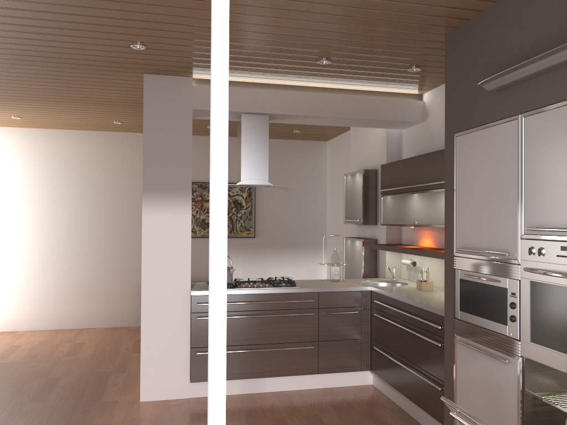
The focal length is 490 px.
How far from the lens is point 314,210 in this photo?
7442mm

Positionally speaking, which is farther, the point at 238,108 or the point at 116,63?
the point at 238,108

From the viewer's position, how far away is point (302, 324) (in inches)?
168

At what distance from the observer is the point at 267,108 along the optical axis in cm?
429

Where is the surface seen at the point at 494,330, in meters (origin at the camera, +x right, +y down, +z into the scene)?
(1.15, 0.64, 2.67)

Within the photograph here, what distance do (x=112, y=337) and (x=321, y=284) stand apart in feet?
10.2

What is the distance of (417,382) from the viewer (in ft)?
11.7

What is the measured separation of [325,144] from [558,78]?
17.4 ft

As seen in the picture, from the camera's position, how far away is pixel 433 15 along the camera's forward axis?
9.38ft

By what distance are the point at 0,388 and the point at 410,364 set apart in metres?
3.52

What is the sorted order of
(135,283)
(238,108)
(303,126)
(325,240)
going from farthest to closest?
(325,240), (135,283), (303,126), (238,108)

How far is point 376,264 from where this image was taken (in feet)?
17.3

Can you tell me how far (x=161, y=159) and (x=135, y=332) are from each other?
327 centimetres

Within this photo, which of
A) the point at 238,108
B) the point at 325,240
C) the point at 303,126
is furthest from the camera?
the point at 325,240

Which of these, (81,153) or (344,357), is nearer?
(344,357)

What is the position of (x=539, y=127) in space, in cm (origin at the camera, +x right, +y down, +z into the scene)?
(124, -41, 237)

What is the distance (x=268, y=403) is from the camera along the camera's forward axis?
4.01 m

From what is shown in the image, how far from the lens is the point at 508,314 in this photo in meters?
2.56

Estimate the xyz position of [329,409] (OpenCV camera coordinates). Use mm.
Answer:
(361, 1560, 3882)

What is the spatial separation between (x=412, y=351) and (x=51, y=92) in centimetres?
399

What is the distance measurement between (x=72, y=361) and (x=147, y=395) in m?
1.57

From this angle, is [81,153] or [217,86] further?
[81,153]

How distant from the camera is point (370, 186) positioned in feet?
17.3
